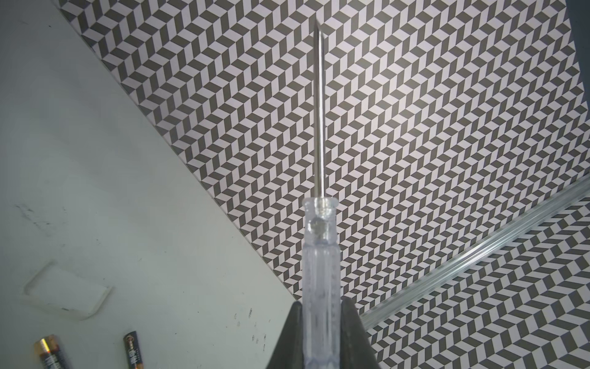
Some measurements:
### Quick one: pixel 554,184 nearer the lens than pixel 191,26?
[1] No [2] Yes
1

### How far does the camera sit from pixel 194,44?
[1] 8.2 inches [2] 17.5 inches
2

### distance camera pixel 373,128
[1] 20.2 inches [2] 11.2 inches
1

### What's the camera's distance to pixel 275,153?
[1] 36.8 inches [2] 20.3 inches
2

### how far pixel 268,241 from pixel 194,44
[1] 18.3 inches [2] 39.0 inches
1

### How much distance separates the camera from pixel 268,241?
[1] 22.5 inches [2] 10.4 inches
1

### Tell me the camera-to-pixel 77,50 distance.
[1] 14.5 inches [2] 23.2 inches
1

